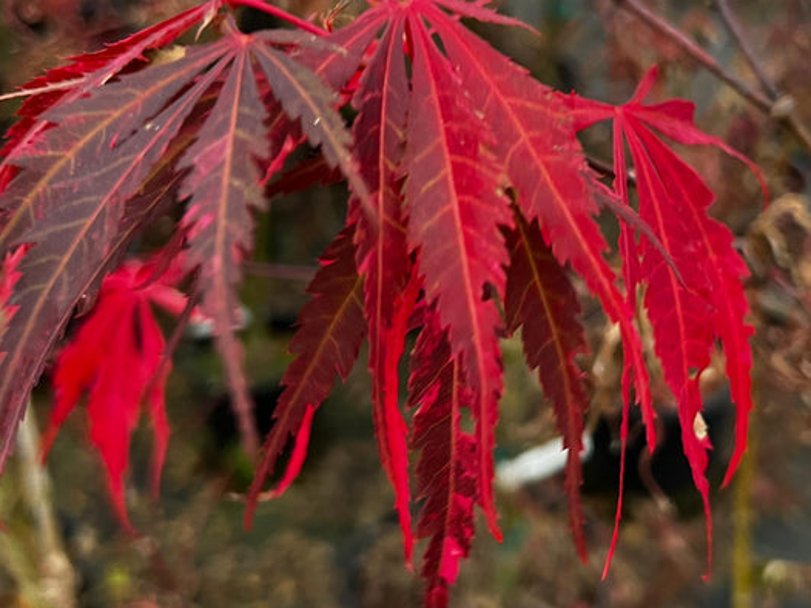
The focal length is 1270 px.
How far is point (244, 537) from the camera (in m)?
1.421
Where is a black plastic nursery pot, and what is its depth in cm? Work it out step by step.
Position in the image: (663, 457)
Edges: (583, 471), (731, 434)
Apparent span = √((731 - 583)² + (471 - 434)²) = 153 px
Physical span ≈ 14.0 cm
Distance from the camera = focal length · physical span / apparent span = 1270 · 14.0 / 153 = 116.2 cm
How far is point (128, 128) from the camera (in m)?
0.491
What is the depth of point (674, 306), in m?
0.523
